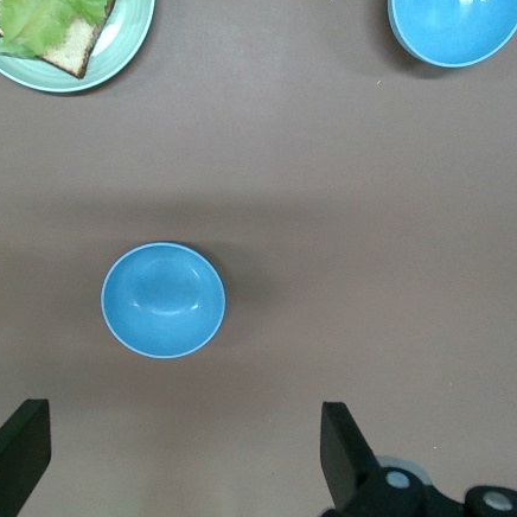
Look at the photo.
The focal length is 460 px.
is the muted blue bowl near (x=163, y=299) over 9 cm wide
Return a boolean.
true
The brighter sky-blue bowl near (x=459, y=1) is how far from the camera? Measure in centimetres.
47 cm
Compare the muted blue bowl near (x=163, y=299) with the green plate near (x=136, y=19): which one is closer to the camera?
the green plate
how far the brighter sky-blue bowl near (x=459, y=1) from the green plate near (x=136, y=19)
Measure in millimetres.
330 mm
